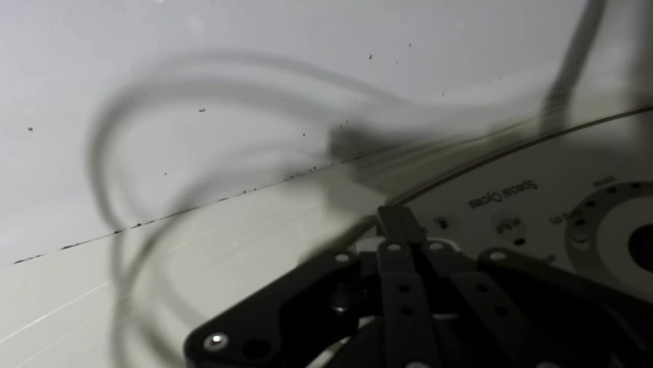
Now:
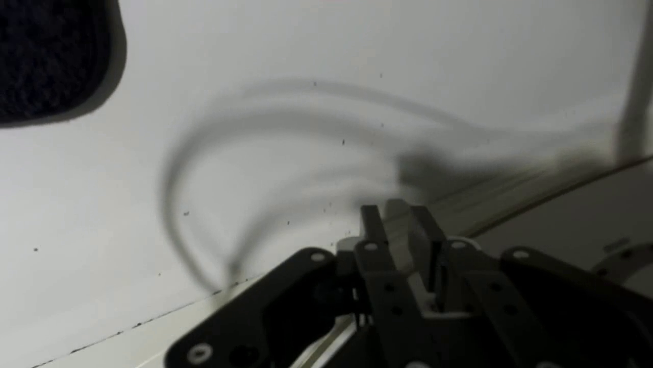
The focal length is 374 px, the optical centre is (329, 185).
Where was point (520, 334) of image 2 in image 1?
on the gripper
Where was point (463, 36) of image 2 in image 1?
out of view
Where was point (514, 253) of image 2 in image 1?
on the gripper
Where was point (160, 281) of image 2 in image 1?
[166, 182]
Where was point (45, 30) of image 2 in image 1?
out of view
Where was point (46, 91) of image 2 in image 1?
out of view
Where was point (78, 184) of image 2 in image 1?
[87, 59]
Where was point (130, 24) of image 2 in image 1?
out of view
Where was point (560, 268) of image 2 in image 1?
on the gripper
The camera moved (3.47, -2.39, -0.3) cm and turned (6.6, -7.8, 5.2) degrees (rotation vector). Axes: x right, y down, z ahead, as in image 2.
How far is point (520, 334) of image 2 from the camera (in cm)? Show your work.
Match in image 1: it moves with the camera, so can't triangulate
Depth by eye ~ 7.9 cm
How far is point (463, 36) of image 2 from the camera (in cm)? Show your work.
Match in image 1: out of view, so can't triangulate
Depth by eye ~ 18.6 cm
